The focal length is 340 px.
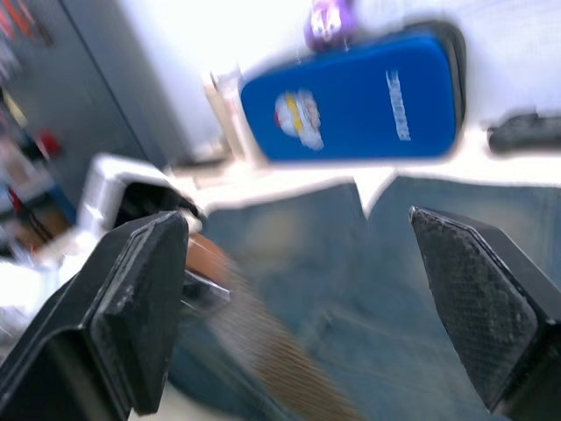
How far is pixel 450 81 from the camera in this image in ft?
1.510

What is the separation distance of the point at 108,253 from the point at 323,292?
1.091ft

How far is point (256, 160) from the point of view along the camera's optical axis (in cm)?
78.8

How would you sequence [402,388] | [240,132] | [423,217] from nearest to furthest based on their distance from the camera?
[423,217], [402,388], [240,132]

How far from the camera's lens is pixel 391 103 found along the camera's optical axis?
0.513m

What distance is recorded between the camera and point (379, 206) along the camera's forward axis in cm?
48.0

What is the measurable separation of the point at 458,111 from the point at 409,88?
3.14 inches

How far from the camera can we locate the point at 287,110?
621 mm

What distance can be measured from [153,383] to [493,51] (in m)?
0.627

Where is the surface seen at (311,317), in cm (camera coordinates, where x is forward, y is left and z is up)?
(35.7, -3.3, -11.3)

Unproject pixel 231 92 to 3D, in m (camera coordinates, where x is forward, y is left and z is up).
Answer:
(0.719, 0.100, 0.242)

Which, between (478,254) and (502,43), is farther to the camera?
(502,43)

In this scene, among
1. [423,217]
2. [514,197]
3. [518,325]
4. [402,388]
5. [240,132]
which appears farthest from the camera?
[240,132]

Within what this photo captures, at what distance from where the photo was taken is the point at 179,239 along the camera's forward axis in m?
0.092

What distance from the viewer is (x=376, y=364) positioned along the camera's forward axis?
11.61 inches

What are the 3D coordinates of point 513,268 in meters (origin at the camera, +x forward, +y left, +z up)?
(0.064, -0.044, -0.011)

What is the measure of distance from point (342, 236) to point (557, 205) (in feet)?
0.788

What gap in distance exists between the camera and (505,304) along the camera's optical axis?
0.206ft

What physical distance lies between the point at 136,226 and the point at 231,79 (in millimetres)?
686

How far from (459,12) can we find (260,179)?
0.435 metres

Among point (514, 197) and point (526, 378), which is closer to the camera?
point (526, 378)

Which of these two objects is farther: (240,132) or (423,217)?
(240,132)

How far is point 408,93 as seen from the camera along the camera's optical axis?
1.618 feet
